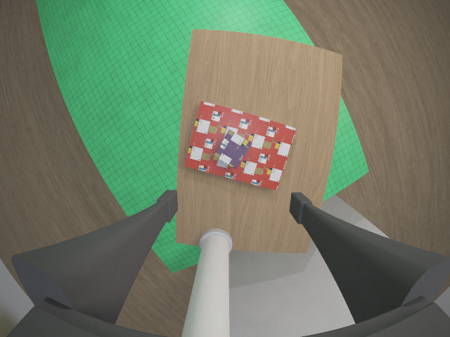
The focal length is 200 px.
gripper lateral delta to the book at (252, 128) ... right by 4.9 centimetres
gripper lateral delta to pixel (292, 152) ... right by 15.1 centimetres
gripper lateral delta to pixel (269, 222) ... right by 10.6 centimetres
gripper lateral delta to pixel (284, 153) ... right by 12.5 centimetres
the box at (233, 149) camera range ... 43.5 centimetres
